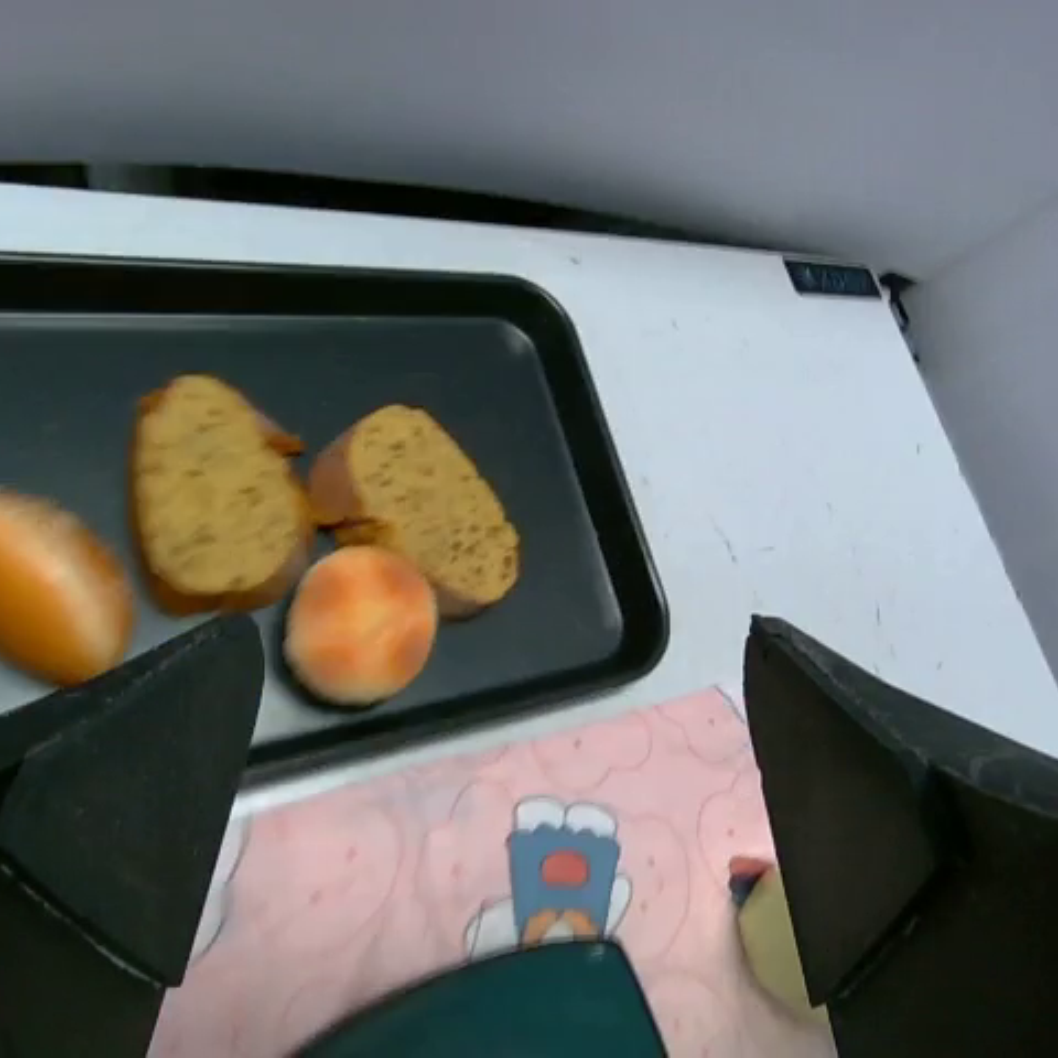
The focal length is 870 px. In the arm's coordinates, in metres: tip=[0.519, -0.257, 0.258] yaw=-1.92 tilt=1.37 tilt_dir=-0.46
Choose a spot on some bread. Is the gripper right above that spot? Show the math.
Bread: at (14, 563)
Where the gripper would land: (226, 811)
Gap right in the image ≈ -0.090 m
Gap up in the image ≈ 0.068 m
Image right, in the arm's axes = (cos(yaw), sin(yaw)) = (cos(-1.92), sin(-1.92)) = (-0.342, -0.940)
Image up, in the arm's axes = (-sin(yaw), cos(yaw)) = (0.940, -0.342)
Move = gap right · image right + gap up · image up = -0.090 · (-0.342, -0.940) + 0.068 · (0.940, -0.342) = (0.095, 0.061) m
New position = tip + move = (0.519, -0.257) + (0.095, 0.061) = (0.614, -0.196) m
Distance to move = √(0.095² + 0.061²) = 0.113 m
Lined up (within 0.02 m)? 0.113 ≥ 0.02, so no
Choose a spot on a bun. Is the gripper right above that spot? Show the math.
Bun: at (362, 618)
Where the gripper would land: (226, 811)
Gap right in the image ≈ 0.034 m
Gap up in the image ≈ 0.072 m
Image right, in the arm's axes = (cos(yaw), sin(yaw)) = (cos(-1.92), sin(-1.92)) = (-0.342, -0.940)
Image up, in the arm's axes = (-sin(yaw), cos(yaw)) = (0.940, -0.342)
Move = gap right · image right + gap up · image up = 0.034 · (-0.342, -0.940) + 0.072 · (0.940, -0.342) = (0.056, -0.057) m
New position = tip + move = (0.519, -0.257) + (0.056, -0.057) = (0.575, -0.314) m
Distance to move = √(0.056² + (-0.057)²) = 0.080 m
Lined up (within 0.02 m)? 0.080 ≥ 0.02, so no
